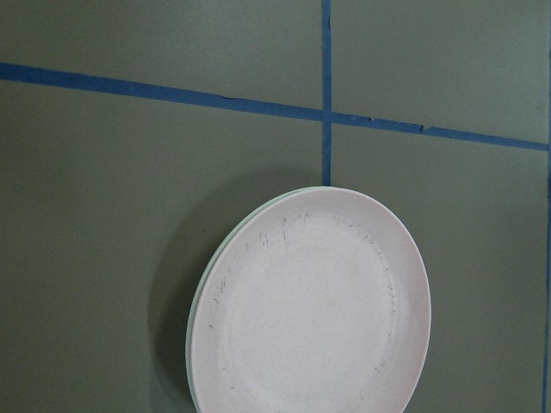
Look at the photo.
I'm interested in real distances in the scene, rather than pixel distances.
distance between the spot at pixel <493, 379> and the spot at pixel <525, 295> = 119 millimetres
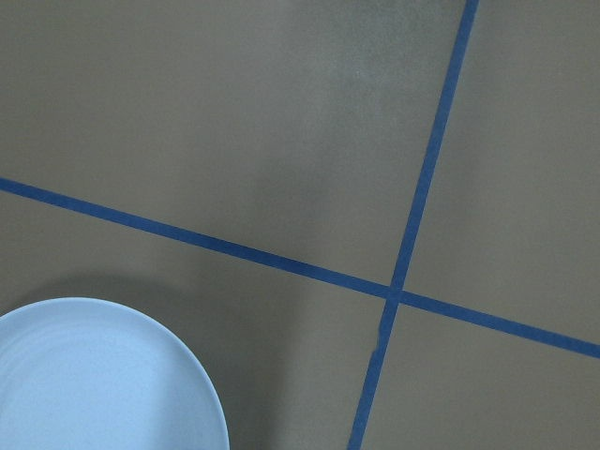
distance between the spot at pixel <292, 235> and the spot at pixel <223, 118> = 111 millimetres
